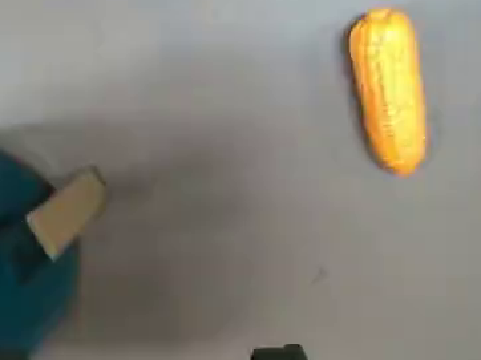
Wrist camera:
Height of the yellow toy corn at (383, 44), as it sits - 3.9 cm
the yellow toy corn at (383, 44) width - 4.6 cm
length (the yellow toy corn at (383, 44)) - 13.3 cm
